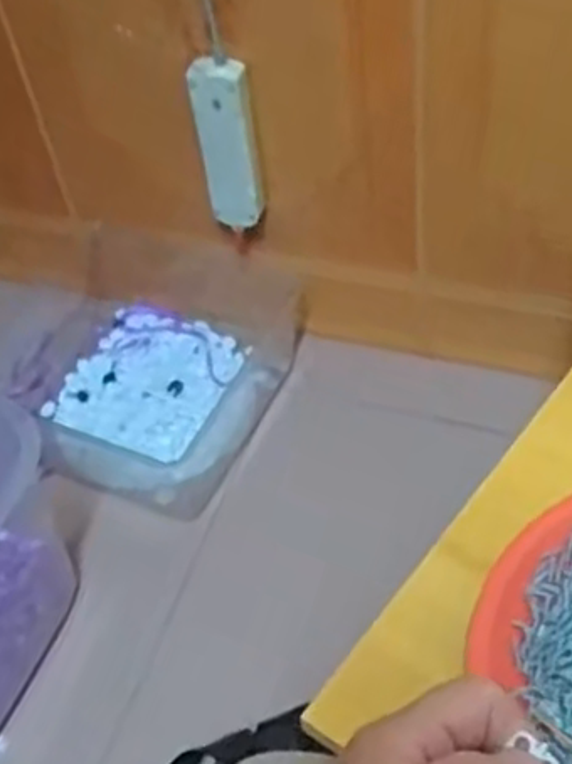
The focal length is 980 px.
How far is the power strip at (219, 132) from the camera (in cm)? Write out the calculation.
Endpoints: (213, 56), (237, 229)
Actual span ≈ 18.0 cm
Span in the image = √((237 − 213)² + (229 − 56)²) = 175 px
Depth = focal length × actual span / span in the image = 980 × 18.0 / 175 = 100.8 cm
